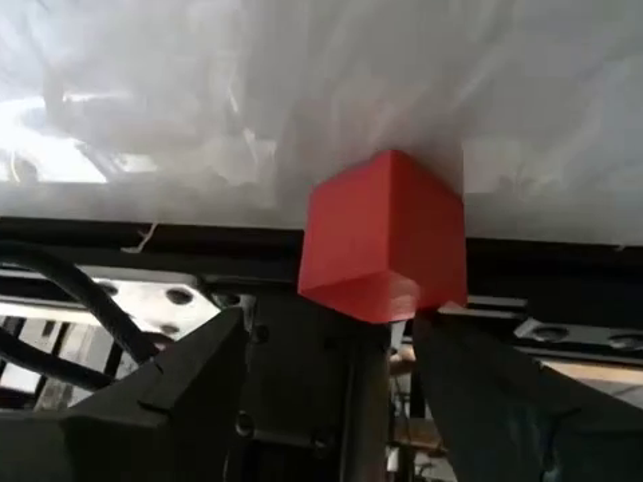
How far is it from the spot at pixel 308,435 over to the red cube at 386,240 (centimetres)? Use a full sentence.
The estimated distance from the red cube at 386,240 to the spot at pixel 308,435 is 6.5 cm.
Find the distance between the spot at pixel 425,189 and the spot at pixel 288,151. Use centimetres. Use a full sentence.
A straight line from the spot at pixel 425,189 to the spot at pixel 288,151 would be 3.5 cm long.
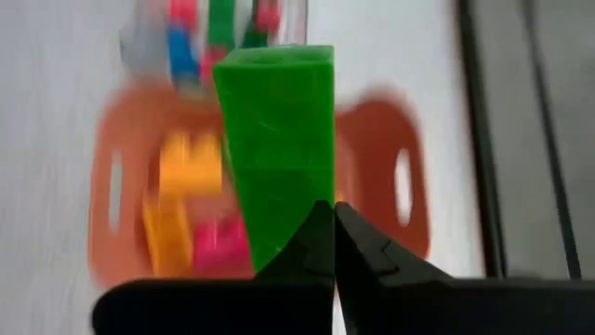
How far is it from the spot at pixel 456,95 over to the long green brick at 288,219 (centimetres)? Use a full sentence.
The estimated distance from the long green brick at 288,219 to the spot at pixel 456,95 is 42.7 cm.
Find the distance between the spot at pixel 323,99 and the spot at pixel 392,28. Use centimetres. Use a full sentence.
A straight line from the spot at pixel 323,99 to the spot at pixel 392,28 would be 41.1 cm long.
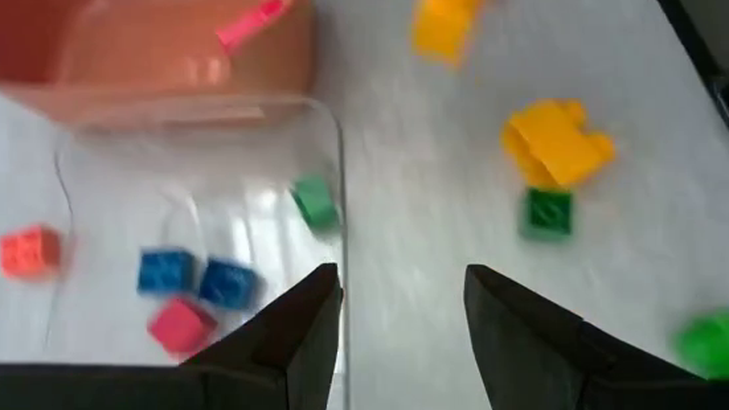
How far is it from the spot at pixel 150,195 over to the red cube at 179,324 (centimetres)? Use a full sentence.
The estimated distance from the red cube at 179,324 to the spot at pixel 150,195 is 12.4 cm.
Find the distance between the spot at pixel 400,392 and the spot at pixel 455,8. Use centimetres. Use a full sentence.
A straight line from the spot at pixel 400,392 to the spot at pixel 455,8 would be 24.1 cm long.
